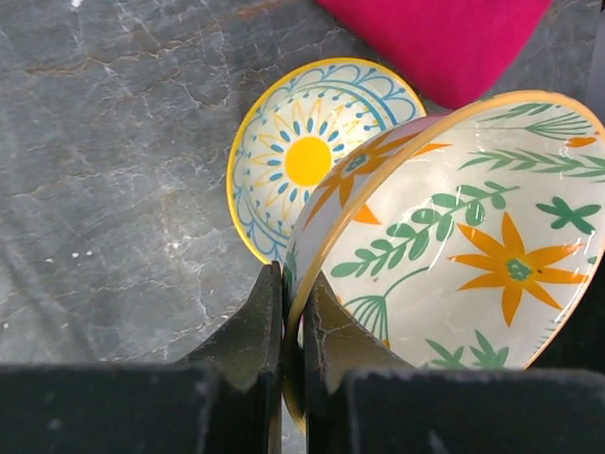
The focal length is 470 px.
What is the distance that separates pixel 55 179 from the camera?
0.811 feet

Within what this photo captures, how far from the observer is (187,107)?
26.3cm

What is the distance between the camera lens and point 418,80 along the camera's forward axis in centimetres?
28.8

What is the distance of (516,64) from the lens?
34.3 cm

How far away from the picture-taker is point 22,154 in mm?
238

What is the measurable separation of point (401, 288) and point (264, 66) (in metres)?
0.16

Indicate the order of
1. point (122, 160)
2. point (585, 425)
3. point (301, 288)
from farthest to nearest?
point (122, 160), point (301, 288), point (585, 425)

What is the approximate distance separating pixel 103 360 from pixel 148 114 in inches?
6.09

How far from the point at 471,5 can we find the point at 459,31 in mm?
16

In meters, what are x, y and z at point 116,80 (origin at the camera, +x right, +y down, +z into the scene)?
(-0.098, -0.077, 0.244)

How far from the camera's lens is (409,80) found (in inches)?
11.60

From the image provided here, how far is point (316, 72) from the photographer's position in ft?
0.75

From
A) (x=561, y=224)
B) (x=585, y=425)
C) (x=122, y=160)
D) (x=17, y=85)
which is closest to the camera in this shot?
(x=585, y=425)

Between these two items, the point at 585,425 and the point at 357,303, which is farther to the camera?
the point at 357,303

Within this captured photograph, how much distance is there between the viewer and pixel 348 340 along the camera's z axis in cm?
8.8

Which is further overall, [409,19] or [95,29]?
[409,19]

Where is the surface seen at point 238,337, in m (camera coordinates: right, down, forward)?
(-0.012, 0.021, 0.088)

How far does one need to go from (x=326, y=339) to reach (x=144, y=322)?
232 mm

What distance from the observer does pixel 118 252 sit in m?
0.27

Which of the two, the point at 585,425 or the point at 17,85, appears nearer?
the point at 585,425

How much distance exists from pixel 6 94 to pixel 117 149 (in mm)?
57

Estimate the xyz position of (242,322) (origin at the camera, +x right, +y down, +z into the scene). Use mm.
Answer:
(-13, 20, 97)

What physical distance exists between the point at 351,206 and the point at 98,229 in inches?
8.09
